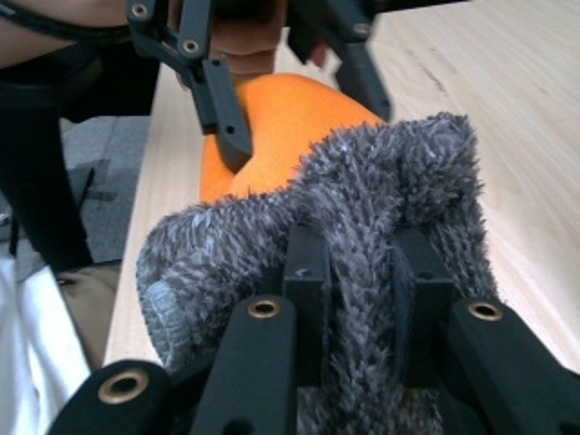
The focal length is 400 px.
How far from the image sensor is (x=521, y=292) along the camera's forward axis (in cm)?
20.1

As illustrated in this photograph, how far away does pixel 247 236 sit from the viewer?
0.279 ft

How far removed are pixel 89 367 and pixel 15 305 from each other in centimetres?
7.1

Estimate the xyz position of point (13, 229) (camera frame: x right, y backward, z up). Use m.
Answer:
(-0.330, -0.488, -0.014)

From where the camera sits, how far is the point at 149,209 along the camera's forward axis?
27.9 centimetres

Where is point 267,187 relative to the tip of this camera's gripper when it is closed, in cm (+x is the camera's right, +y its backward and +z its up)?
(-2.1, -0.2, 1.5)

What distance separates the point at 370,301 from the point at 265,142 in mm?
70

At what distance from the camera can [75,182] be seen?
138.8 centimetres

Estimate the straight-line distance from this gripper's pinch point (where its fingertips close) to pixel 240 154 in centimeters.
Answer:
4.2

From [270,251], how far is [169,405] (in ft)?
0.116

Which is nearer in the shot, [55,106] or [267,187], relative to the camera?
[267,187]

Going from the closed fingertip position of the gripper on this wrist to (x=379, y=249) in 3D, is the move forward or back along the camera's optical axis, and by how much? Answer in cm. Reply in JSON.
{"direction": "back", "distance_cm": 3.3}

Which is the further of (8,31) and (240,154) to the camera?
(8,31)

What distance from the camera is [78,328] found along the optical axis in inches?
11.79

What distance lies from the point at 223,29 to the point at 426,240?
164mm

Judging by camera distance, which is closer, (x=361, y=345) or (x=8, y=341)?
(x=361, y=345)

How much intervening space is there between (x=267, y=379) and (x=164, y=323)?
0.121 feet

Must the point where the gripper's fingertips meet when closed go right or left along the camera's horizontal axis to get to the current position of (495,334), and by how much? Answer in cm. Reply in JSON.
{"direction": "right", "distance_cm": 1.7}

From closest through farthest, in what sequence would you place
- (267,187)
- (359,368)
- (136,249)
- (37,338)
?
(359,368) < (267,187) < (136,249) < (37,338)

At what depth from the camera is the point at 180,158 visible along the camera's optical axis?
317mm

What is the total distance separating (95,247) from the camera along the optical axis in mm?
1192

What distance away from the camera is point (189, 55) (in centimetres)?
14.5

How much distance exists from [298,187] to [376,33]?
42.0 cm

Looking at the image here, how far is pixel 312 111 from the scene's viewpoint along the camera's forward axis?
0.436ft

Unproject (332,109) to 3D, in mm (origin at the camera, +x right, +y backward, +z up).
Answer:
(15, -135, 37)

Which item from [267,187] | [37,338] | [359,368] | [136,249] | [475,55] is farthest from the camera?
[475,55]

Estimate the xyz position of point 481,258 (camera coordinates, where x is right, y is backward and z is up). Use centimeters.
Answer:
(4.3, -8.6, -0.9)
